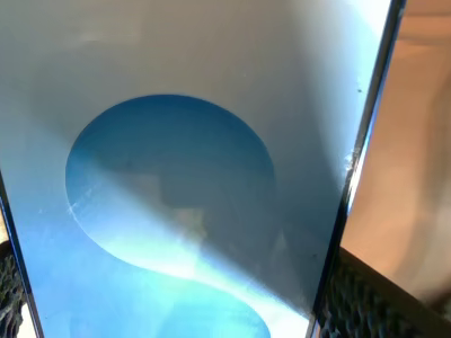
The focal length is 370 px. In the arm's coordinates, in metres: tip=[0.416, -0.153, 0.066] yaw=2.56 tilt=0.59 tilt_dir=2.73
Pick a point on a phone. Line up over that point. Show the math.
Phone: at (175, 55)
Where the gripper would land: (173, 265)
Error right in the image ≈ -0.005 m
Error up in the image ≈ 0.055 m
Image right, in the arm's axes = (cos(yaw), sin(yaw)) = (cos(2.56), sin(2.56)) = (-0.836, 0.549)
Image up, in the arm's axes = (-sin(yaw), cos(yaw)) = (-0.549, -0.836)
Move = error right × image right + error up × image up = -0.005 × (-0.836, 0.549) + 0.055 × (-0.549, -0.836) = (-0.026, -0.049) m
New position = tip + move = (0.416, -0.153) + (-0.026, -0.049) = (0.390, -0.202) m
Length of the move = √((-0.026)² + (-0.049)²) = 0.055 m
Already lined up (within 0.02 m)? 0.055 ≥ 0.02, so no
